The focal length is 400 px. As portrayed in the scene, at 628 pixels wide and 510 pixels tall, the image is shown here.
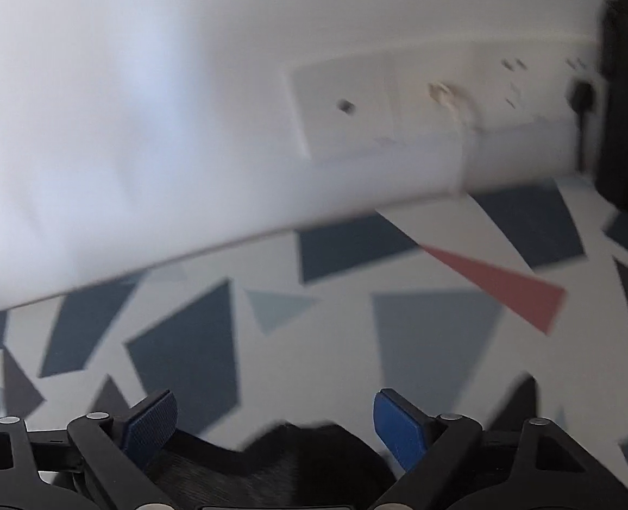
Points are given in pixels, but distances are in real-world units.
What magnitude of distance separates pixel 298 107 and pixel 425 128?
0.388 ft

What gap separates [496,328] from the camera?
27.0 cm

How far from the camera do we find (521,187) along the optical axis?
1.279ft

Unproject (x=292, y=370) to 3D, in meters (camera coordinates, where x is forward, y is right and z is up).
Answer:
(0.276, -0.015, -0.081)

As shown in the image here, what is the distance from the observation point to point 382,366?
0.266 meters

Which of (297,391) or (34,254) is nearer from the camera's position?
(297,391)

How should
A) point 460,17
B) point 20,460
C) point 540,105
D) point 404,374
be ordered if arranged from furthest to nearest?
point 540,105 > point 460,17 > point 404,374 > point 20,460

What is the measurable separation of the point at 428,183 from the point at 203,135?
0.218 m

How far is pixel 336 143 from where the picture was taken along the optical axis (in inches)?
13.94

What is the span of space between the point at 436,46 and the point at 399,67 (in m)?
0.040

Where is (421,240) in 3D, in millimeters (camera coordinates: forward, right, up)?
(355, 97, 14)

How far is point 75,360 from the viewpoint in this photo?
0.316m

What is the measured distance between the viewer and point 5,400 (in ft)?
0.954

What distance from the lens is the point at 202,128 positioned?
1.079 feet

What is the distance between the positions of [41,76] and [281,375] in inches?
12.60

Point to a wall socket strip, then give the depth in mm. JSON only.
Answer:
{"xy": [430, 104], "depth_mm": 341}

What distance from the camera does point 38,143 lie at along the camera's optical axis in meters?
0.301

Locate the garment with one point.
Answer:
[271, 457]

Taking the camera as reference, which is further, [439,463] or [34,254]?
[34,254]
